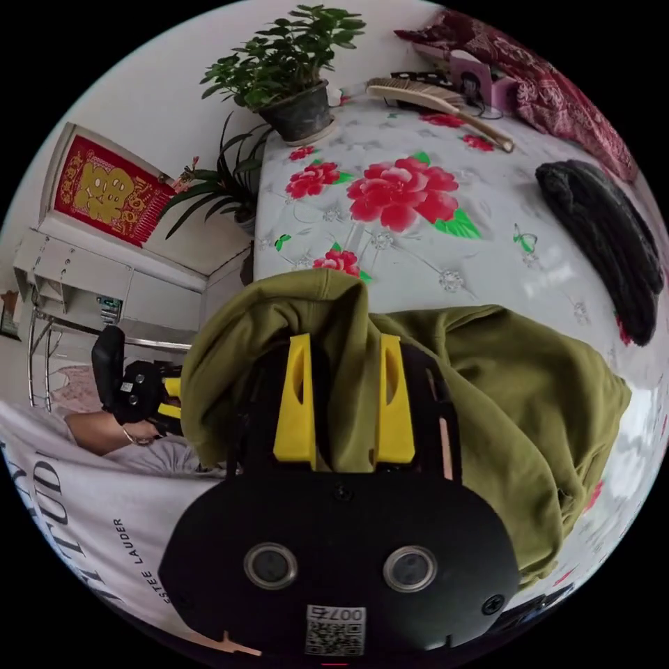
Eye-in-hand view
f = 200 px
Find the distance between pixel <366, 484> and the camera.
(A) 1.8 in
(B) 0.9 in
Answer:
A
